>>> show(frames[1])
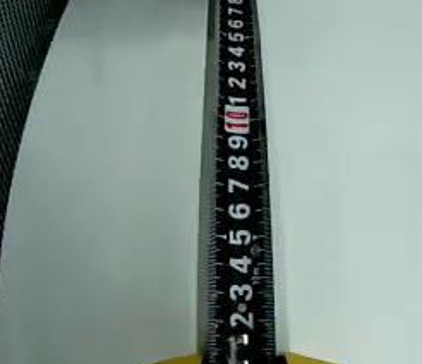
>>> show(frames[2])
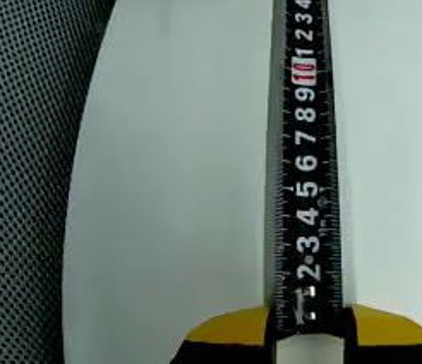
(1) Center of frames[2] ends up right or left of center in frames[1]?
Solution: left
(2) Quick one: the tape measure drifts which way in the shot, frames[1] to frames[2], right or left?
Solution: right
